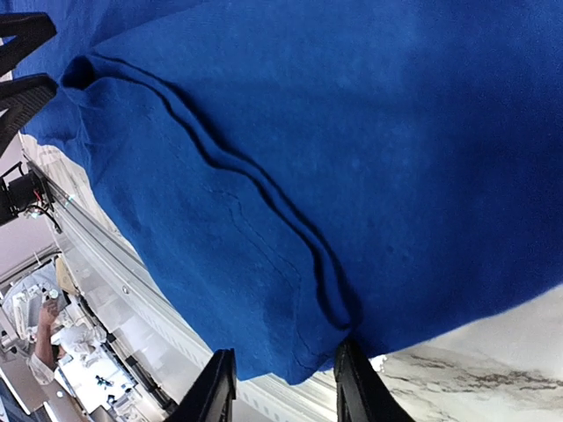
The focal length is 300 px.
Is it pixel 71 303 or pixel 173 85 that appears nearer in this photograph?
pixel 173 85

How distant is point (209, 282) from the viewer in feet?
0.391

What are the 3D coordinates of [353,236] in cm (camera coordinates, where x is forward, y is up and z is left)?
(7.9, -0.7, -2.1)

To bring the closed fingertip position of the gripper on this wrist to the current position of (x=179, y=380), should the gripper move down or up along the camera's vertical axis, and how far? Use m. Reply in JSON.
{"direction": "down", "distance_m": 0.189}

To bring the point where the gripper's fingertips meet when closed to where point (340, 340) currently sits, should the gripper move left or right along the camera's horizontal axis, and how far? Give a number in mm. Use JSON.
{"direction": "right", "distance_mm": 20}

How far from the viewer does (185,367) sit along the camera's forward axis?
0.970 feet

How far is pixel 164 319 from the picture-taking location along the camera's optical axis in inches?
9.80

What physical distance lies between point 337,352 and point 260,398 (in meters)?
0.145

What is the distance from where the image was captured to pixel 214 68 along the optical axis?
2.85 inches

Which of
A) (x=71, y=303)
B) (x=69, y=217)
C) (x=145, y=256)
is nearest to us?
(x=145, y=256)

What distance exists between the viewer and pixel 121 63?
97 mm

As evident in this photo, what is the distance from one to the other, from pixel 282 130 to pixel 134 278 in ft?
0.764

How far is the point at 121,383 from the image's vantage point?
9.169 ft

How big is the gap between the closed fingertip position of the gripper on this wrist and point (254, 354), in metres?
0.037

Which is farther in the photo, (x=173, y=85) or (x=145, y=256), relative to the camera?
(x=145, y=256)

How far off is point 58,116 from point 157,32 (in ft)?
0.649

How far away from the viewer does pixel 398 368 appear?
9.5 centimetres

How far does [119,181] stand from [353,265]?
127 mm

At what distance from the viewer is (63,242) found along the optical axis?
0.557m

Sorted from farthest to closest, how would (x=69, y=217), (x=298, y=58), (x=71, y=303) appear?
(x=71, y=303), (x=69, y=217), (x=298, y=58)

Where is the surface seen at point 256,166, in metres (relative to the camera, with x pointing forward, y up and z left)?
(0.089, 0.012, 0.005)

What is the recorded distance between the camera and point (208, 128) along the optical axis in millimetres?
93

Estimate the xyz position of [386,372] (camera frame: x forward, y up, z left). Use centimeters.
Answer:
(10.0, -6.3, -4.3)

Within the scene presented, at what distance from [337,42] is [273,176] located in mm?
45

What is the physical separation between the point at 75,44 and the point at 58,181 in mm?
250

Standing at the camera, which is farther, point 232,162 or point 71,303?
point 71,303

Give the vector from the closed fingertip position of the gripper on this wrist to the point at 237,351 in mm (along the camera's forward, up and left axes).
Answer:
(43, -18, 19)
